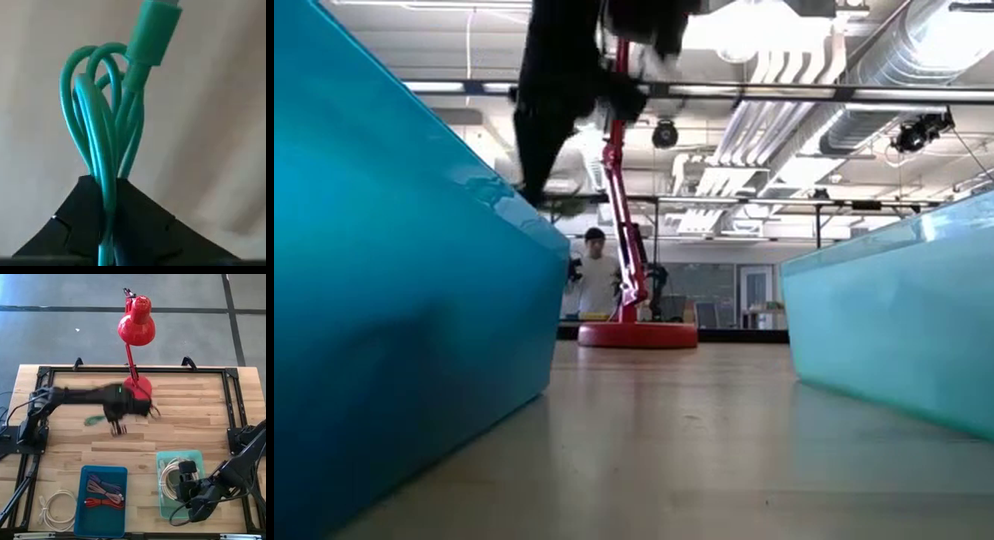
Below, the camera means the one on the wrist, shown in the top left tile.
Estimate, in the real 3D scene, the distance from pixel (6, 167) to pixel (133, 175). Measure in m. Tell me briefly.

Pixel (133, 175) lies at a distance from pixel (6, 167) of about 0.118 m.

How far away from the viewer does pixel (45, 47) sit in m? Tell me briefly.

Seen from the camera, pixel (45, 47) lies at a depth of 0.229 m.

Is pixel (79, 204) nearer to the camera than pixel (133, 175), or the other way round? Tell me briefly.

Looking at pixel (133, 175) and pixel (79, 204), what sits nearer the lens is pixel (79, 204).

Does pixel (75, 231) sit beyond the 0.1 m mark from the camera?

Nope.

Find the depth of pixel (39, 121). Measure in m. Tell me briefly.

Pixel (39, 121) appears at a camera distance of 0.256 m.

For this image, determine the depth of pixel (6, 167). Measure in m. Tell me briefly.

Seen from the camera, pixel (6, 167) lies at a depth of 0.283 m.

